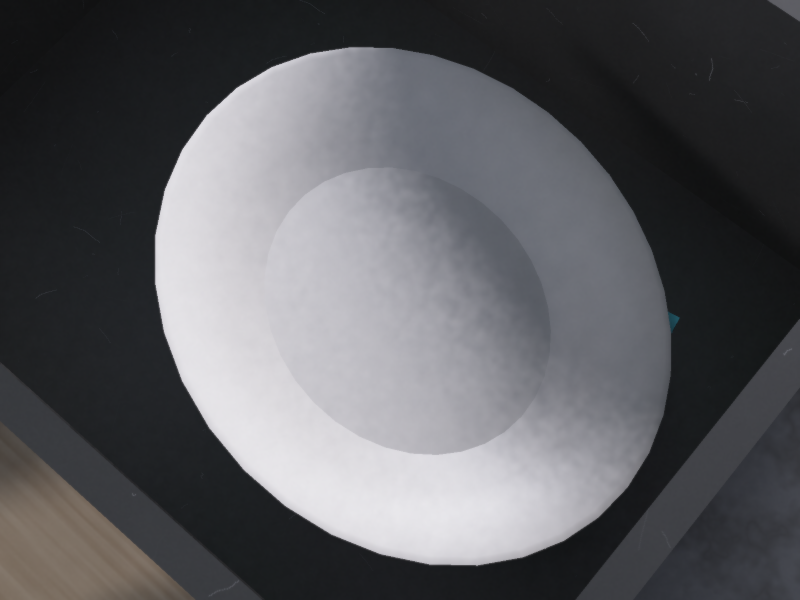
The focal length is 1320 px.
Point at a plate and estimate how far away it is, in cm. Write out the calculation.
Position in the image: (413, 306)
Endpoints: (215, 108), (610, 503)
Span in the image = √((610 − 215)² + (503 − 108)²) = 559 px
True span ≈ 21.2 cm
Depth = focal length × true span / span in the image = 1320 × 21.2 / 559 = 50.1 cm
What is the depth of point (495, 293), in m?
0.54
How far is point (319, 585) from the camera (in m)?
0.57
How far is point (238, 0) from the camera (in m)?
0.68
